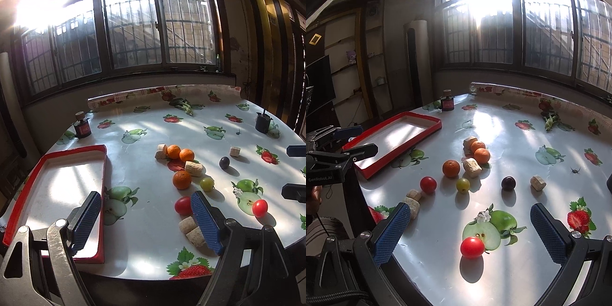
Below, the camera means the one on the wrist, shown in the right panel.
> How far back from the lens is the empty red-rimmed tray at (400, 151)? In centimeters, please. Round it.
Roughly 35 cm
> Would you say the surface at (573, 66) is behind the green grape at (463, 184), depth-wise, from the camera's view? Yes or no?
Yes
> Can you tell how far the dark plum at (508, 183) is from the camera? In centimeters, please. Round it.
Roughly 25 cm
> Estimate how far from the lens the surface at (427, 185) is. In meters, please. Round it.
Roughly 0.25 m
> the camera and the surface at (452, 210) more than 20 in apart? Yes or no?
No
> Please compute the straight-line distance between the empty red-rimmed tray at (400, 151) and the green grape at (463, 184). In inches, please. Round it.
Roughly 8 in
